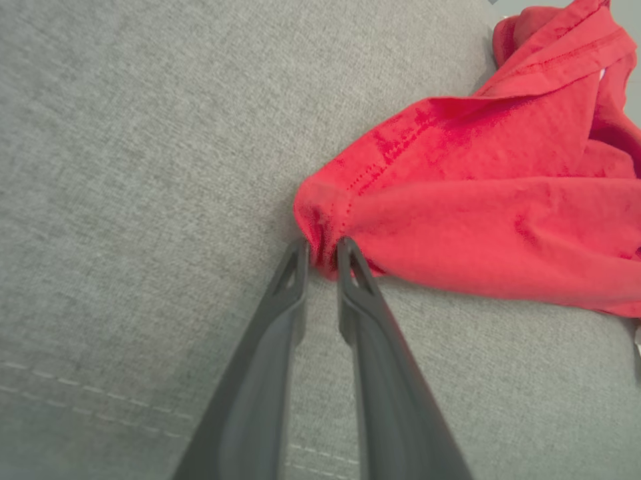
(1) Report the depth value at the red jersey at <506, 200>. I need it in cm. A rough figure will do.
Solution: 15
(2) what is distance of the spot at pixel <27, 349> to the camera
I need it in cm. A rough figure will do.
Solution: 8
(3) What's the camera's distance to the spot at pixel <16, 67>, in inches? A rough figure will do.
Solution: 3
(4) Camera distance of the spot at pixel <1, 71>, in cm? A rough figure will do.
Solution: 8
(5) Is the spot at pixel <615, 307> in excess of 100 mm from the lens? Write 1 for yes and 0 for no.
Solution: 1
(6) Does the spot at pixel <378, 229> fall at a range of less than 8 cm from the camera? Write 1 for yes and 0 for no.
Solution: 0
